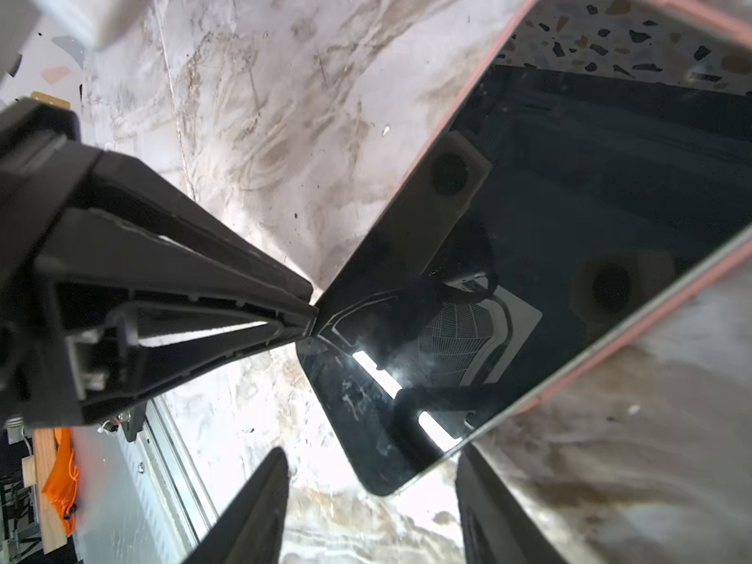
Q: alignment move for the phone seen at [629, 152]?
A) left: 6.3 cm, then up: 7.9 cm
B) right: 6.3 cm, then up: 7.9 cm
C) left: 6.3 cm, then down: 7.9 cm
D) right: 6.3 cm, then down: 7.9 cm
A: B
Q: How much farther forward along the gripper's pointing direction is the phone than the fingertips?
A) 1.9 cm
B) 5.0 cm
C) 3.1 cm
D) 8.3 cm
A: A
